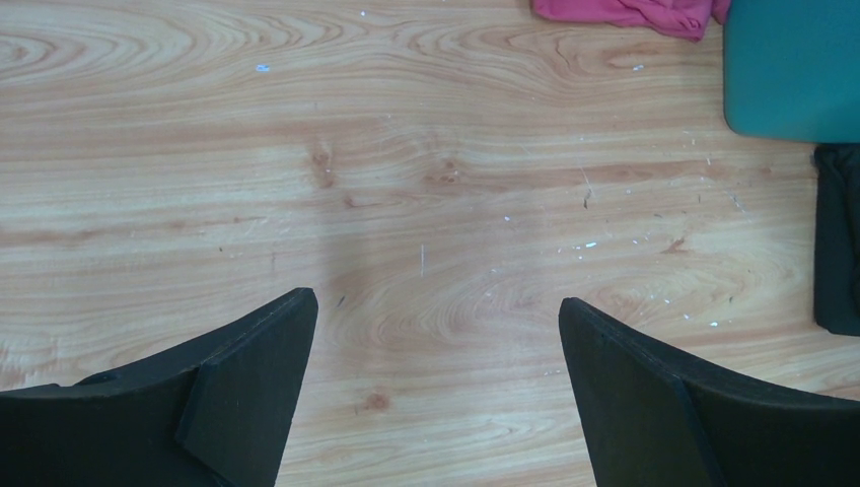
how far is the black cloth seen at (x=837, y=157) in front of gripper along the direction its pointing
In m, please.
approx. 0.219 meters
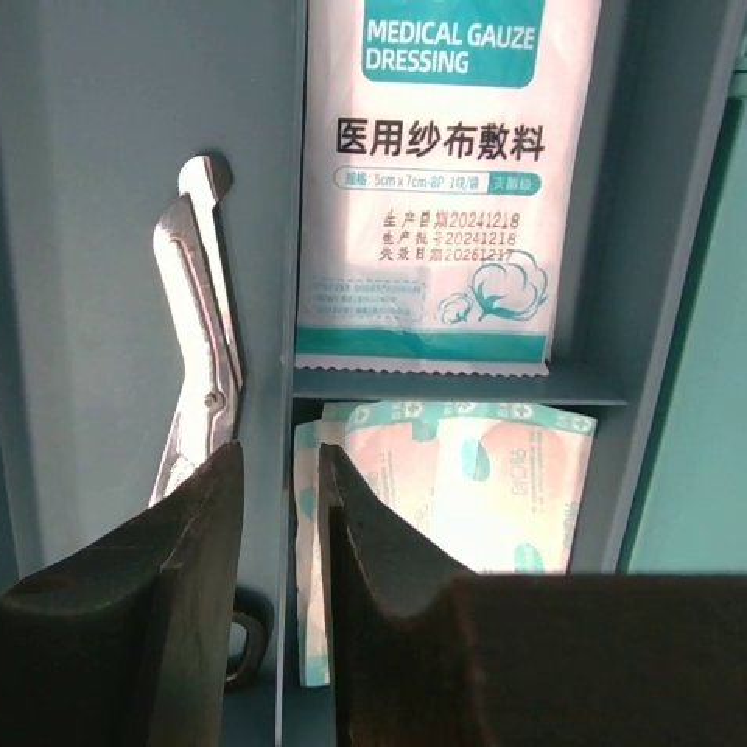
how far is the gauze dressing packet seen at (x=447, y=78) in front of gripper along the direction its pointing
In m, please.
approx. 0.051 meters
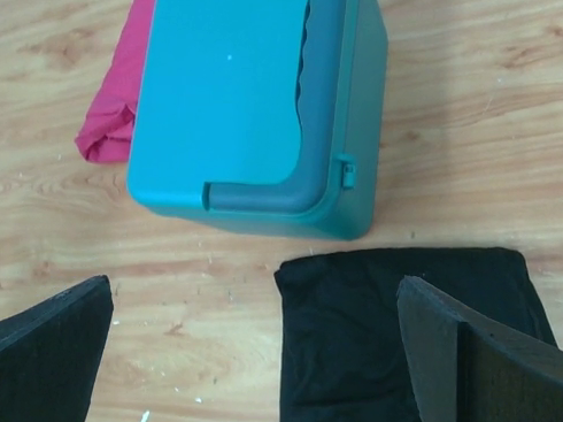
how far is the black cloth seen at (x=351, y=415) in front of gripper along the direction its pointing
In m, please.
approx. 0.051 meters
